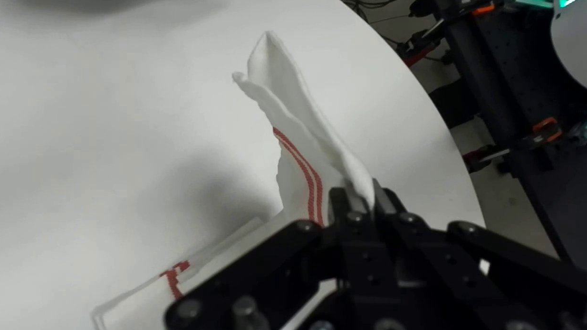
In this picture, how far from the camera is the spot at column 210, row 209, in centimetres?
That's 38.7 cm.
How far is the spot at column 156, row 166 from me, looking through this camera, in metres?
Looks like 0.382 m.
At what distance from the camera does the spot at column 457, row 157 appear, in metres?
Around 0.516 m.
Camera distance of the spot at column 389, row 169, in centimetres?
47.4 cm.
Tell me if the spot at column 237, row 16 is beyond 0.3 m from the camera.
Yes
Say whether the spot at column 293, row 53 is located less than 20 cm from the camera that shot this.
No
